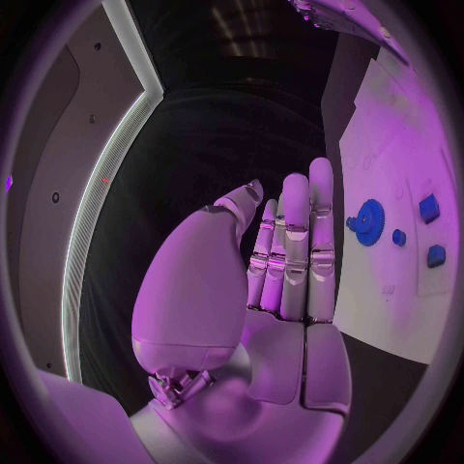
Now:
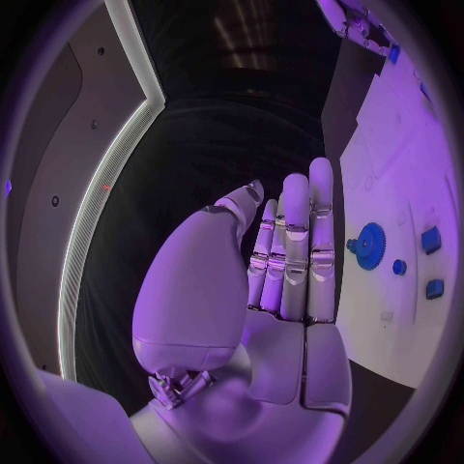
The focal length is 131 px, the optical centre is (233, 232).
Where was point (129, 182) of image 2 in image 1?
[128, 174]
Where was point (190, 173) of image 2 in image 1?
[190, 162]
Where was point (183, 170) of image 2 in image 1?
[182, 160]
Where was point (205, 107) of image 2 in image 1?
[204, 97]
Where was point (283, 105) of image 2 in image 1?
[283, 93]
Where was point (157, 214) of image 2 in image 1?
[157, 204]
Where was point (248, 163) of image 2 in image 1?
[248, 151]
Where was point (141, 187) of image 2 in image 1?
[141, 178]
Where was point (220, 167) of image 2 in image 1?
[220, 155]
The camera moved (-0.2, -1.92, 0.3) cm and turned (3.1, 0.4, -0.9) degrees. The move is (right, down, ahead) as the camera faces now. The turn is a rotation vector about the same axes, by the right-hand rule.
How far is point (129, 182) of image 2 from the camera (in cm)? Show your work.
In image 1: (128, 174)
Lens distortion: too large to triangulate
Depth ≈ 89.3 cm
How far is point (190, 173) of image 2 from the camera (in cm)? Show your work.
In image 1: (190, 162)
Lens distortion: too large to triangulate
Depth ≈ 79.5 cm
